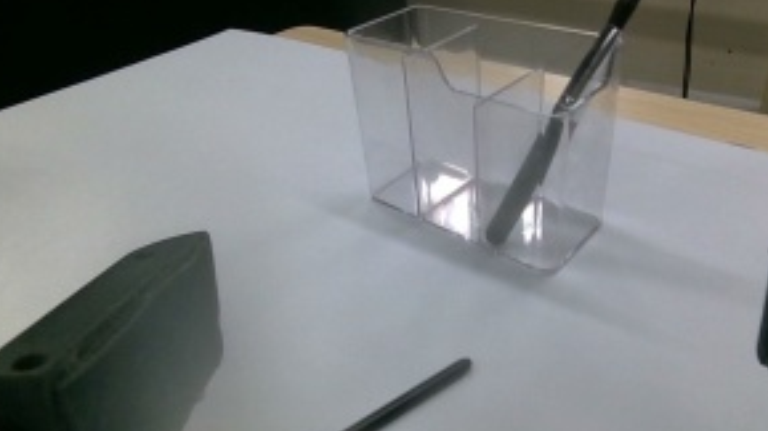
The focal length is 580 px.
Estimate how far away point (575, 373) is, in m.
0.232
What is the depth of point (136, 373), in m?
0.068
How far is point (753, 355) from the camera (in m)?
0.234
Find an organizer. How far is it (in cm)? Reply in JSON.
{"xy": [453, 168], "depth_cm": 28.6}
